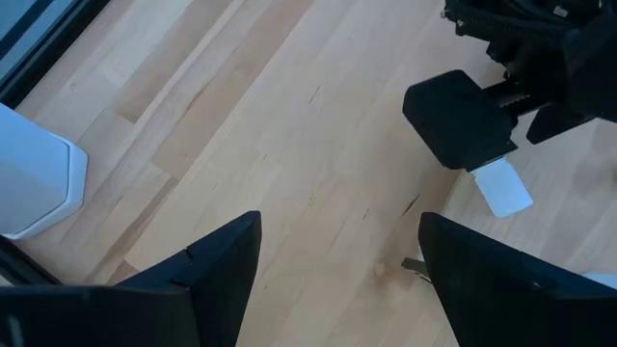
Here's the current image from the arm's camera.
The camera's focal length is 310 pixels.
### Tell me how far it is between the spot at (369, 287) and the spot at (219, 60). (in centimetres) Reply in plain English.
33 cm

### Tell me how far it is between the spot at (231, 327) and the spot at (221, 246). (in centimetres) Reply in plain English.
2 cm

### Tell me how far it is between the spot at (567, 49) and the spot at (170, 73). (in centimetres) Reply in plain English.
40 cm

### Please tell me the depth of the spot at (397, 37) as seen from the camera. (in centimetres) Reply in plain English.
Maybe 39 cm.

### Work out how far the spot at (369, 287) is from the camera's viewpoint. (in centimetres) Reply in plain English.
Its depth is about 33 cm.

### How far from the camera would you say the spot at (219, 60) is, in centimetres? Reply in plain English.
40 cm.

